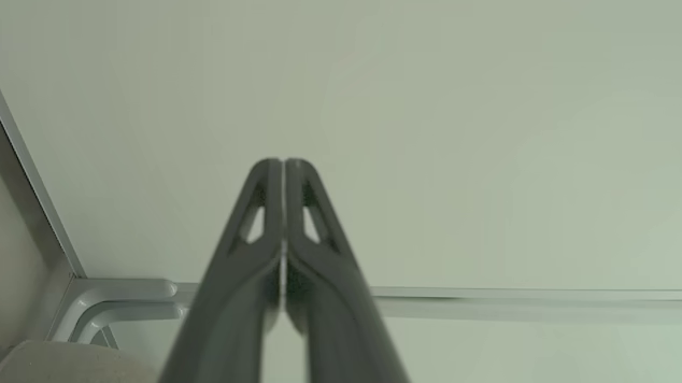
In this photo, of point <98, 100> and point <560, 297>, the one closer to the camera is point <98, 100>.
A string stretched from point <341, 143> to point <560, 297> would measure 17 inches.
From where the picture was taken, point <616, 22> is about 22 inches away.
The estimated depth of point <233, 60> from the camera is 23 inches.
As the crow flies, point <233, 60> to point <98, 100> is 7 inches.
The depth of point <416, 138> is 26 inches.
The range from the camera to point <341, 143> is 26 inches.
